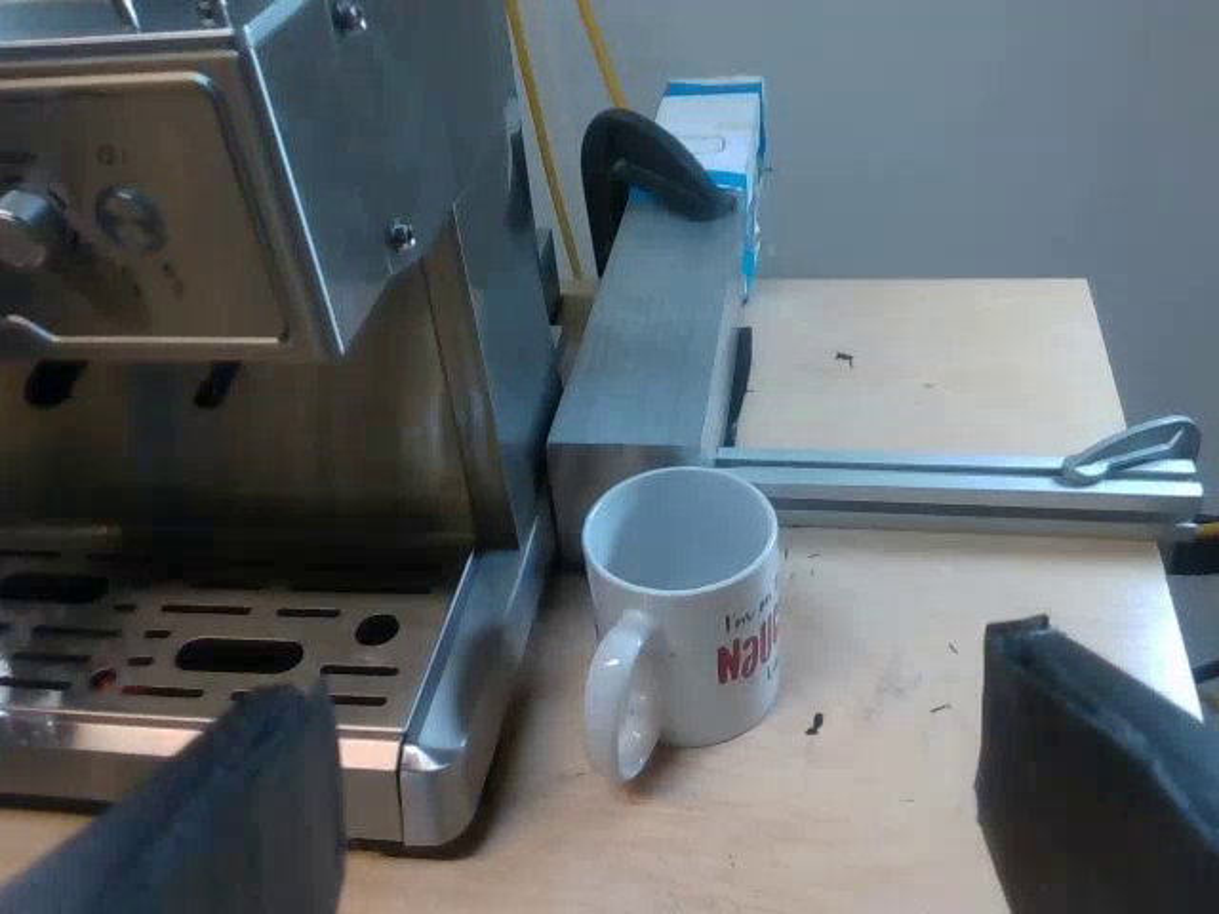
From one end to the other, the white mug is roughly 4.7 inches.
The real width of the white mug is roughly 3.0 inches.
